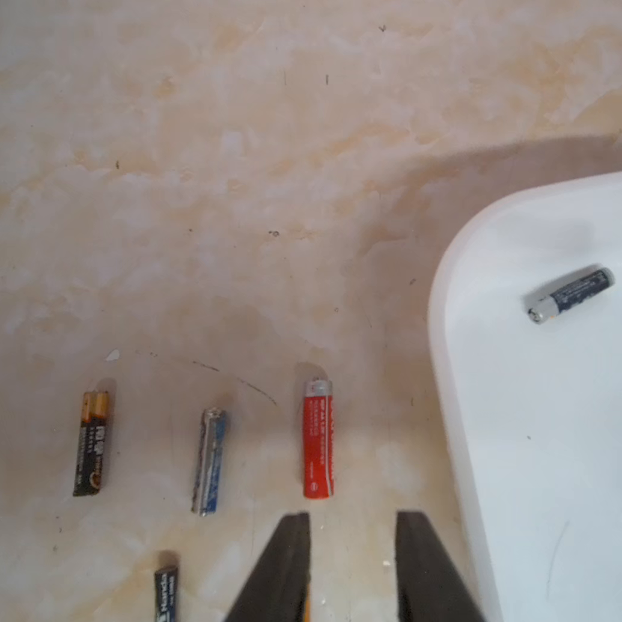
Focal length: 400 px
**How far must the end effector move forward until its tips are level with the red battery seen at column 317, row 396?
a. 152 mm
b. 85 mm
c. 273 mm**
b.

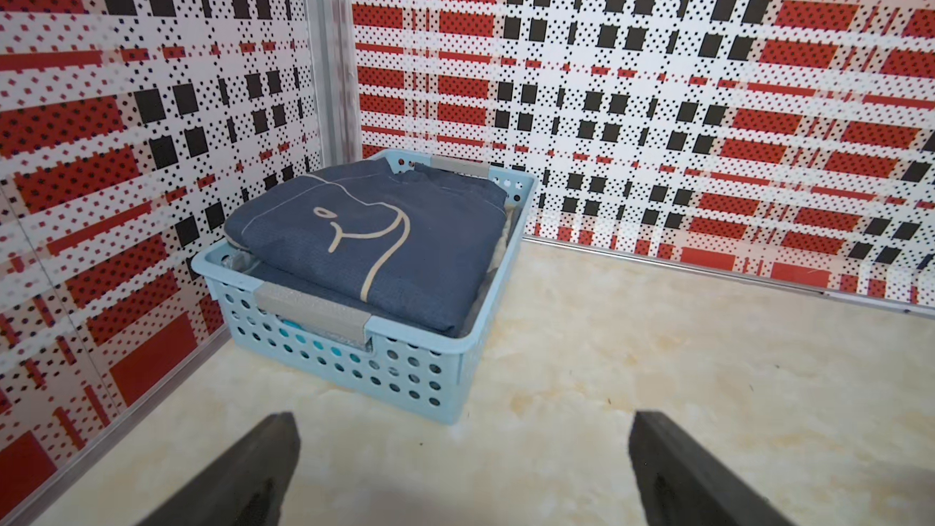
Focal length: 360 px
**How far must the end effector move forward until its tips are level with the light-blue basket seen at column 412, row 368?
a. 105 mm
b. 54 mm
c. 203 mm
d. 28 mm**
a.

